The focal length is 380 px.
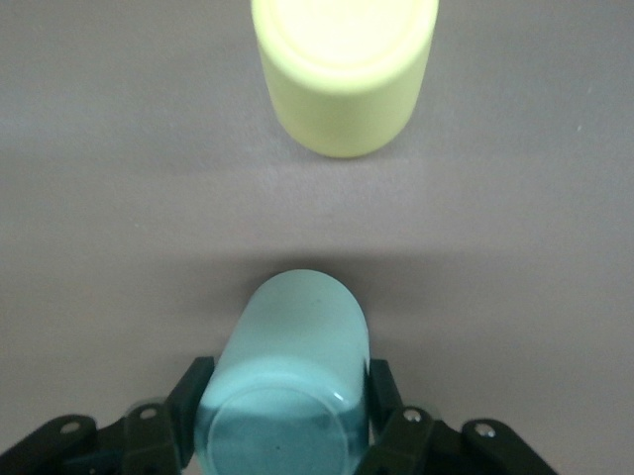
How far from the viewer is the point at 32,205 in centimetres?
21.1

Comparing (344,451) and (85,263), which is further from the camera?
(85,263)

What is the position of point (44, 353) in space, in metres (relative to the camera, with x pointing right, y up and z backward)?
(-0.158, -0.066, -0.218)

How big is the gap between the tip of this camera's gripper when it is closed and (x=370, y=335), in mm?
58

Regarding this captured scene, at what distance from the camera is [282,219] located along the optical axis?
20.4 cm

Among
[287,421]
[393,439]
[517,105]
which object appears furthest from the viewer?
[517,105]

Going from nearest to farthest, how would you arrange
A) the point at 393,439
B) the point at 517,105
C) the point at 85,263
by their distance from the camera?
the point at 393,439 < the point at 517,105 < the point at 85,263

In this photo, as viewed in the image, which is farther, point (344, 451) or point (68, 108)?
point (68, 108)

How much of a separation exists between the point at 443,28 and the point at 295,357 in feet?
0.568

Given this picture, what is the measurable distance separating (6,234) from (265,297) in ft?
0.510

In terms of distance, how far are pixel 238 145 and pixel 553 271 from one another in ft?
0.580

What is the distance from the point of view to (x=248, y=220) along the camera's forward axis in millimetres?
205

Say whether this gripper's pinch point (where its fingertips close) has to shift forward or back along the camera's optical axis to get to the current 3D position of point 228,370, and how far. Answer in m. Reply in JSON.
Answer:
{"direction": "back", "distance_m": 0.035}

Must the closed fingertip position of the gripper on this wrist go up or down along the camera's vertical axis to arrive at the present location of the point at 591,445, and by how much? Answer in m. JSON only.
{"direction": "down", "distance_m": 0.051}

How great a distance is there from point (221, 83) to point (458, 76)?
122mm

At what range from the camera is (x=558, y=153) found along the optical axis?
192mm

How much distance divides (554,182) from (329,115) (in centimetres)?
12.9

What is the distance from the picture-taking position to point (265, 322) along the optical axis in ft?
0.515

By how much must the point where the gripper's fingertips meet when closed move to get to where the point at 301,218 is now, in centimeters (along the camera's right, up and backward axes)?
(0.1, 7.1, -3.9)

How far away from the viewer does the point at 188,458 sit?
4.83 inches

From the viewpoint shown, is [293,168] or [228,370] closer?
[228,370]

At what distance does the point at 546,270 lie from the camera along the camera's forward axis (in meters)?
0.197

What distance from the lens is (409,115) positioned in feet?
0.613

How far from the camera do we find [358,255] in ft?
0.666

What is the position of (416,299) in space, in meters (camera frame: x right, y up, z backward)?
(0.051, -0.032, -0.203)

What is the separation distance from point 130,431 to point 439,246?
0.157 metres

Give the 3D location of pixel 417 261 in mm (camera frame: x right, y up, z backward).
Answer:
(51, -12, -201)
